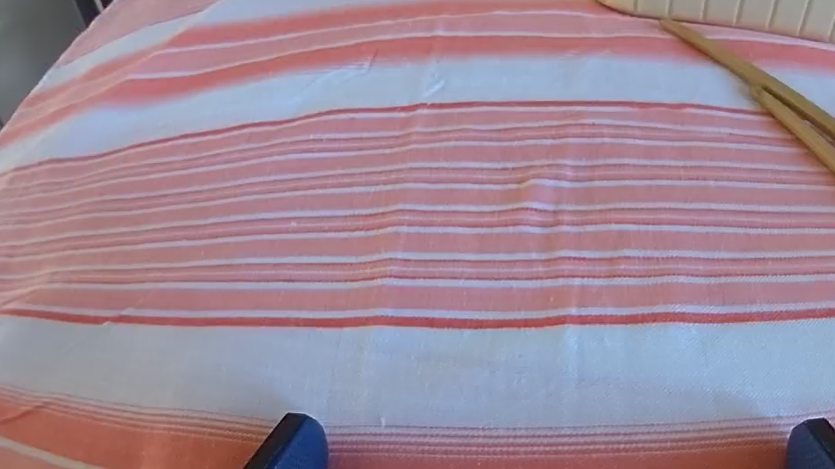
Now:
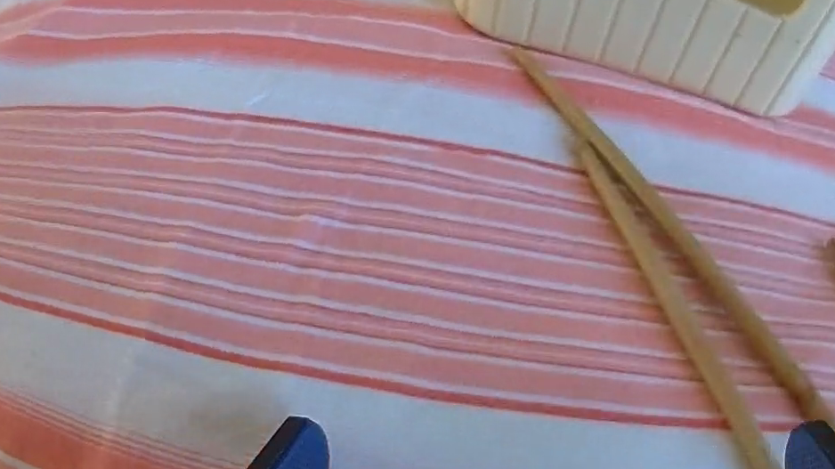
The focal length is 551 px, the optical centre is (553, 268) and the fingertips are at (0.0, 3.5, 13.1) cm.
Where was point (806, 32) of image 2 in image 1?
out of view
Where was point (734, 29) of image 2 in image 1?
out of view
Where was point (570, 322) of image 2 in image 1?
[808, 237]
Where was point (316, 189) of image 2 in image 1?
[532, 156]
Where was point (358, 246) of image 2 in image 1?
[597, 200]
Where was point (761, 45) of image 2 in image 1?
out of view
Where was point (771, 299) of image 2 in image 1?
out of view
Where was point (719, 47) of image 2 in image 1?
out of view
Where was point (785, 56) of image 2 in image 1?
out of view
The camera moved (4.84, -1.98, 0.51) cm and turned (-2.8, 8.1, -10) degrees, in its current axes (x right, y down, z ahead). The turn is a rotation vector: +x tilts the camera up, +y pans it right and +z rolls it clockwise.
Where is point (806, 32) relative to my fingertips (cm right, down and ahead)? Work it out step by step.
Same point in image 1: out of view, so can't triangulate
Estimated depth ≈ 18.1 cm
Right of the camera ≈ 9.7 cm
Down from the camera ≈ -9.0 cm
Offset = (right, down, depth) - fingertips = (9.7, -9.0, 18.1) - (0.0, 3.5, 13.1) = (9.7, -12.5, 5.0) cm
Would closing now pinch that exact spot? no
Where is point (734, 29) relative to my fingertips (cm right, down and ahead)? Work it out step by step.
Same point in image 1: out of view, so can't triangulate
Estimated depth ≈ 18.7 cm
Right of the camera ≈ 6.9 cm
Down from the camera ≈ -9.0 cm
Offset = (right, down, depth) - fingertips = (6.9, -9.0, 18.7) - (0.0, 3.5, 13.1) = (6.9, -12.5, 5.6) cm
Would closing now pinch that exact spot? no
